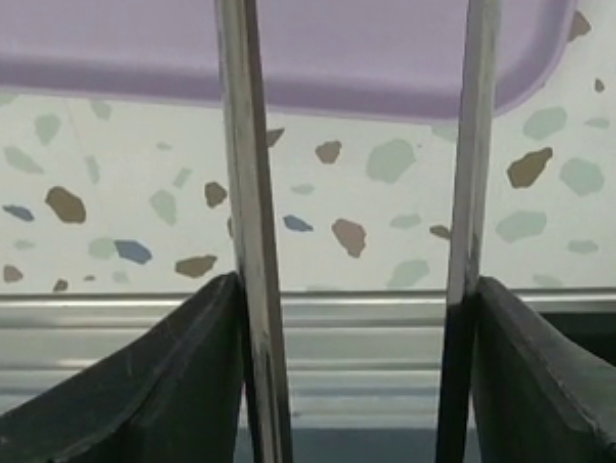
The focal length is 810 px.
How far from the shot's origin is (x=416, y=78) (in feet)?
0.86

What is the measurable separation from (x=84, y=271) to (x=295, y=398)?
0.377 ft

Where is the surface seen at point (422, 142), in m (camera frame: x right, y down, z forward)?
(0.041, -0.032, 0.283)

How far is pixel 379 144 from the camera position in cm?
28.6

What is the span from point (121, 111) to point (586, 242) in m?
0.18

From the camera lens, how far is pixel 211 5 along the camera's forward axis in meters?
0.25

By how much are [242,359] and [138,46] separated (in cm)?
15.6

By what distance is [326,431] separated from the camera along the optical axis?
401mm

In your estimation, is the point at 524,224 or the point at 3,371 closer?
the point at 524,224

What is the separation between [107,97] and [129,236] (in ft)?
0.26

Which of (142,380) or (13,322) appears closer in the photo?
(142,380)

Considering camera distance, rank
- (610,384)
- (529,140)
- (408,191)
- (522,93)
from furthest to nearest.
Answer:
(408,191) > (529,140) > (522,93) > (610,384)

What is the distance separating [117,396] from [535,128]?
215mm

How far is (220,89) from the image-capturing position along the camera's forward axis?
270 mm

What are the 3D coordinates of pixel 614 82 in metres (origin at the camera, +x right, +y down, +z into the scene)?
(0.102, -0.049, 0.259)

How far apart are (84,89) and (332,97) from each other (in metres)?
0.08

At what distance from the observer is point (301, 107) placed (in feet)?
0.87

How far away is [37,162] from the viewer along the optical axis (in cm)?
30.8

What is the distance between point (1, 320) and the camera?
372 millimetres

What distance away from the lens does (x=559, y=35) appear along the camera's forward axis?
237 millimetres

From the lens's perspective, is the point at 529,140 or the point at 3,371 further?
the point at 3,371

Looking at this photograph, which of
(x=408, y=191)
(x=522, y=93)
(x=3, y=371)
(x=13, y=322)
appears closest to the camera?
(x=522, y=93)

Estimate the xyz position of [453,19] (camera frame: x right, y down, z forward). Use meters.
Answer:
(0.045, -0.066, 0.246)
